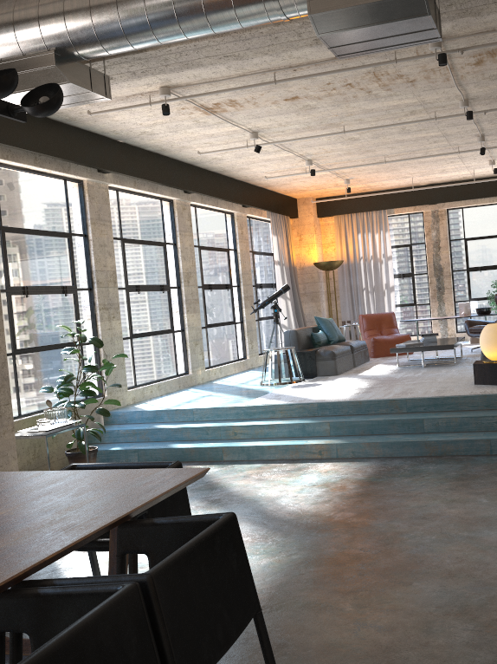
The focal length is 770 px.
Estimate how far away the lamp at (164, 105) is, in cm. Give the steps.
Endpoints: (163, 86), (168, 115)
Actual size ≈ 28.3 cm
Apparent size = √((168 - 163)² + (115 - 86)²) = 29 px
Depth = focal length × actual size / apparent size = 770 × 28.3 / 29 = 751.4 cm
